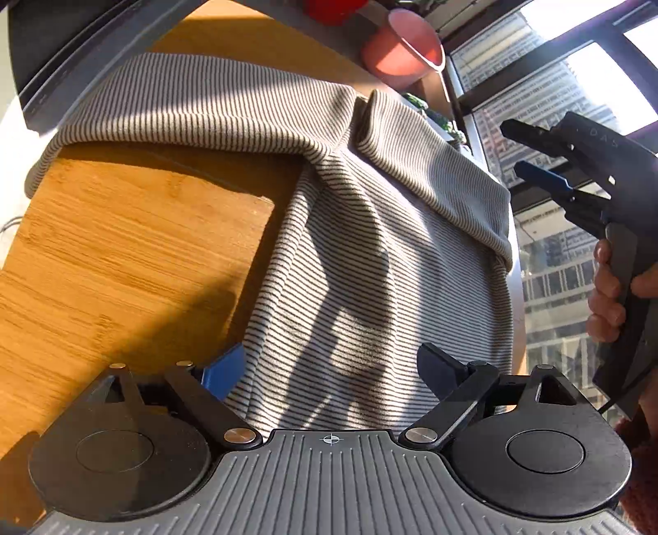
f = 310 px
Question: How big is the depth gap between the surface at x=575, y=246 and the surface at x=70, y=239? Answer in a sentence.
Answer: The range offset of the surface at x=575, y=246 beyond the surface at x=70, y=239 is 64.8 centimetres.

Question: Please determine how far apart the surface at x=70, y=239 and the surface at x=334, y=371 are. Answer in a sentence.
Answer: From the surface at x=70, y=239 to the surface at x=334, y=371 it is 18.5 centimetres.

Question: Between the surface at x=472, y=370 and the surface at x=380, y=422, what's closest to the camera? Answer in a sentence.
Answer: Checking the surface at x=472, y=370 against the surface at x=380, y=422, the one with less depth is the surface at x=472, y=370.

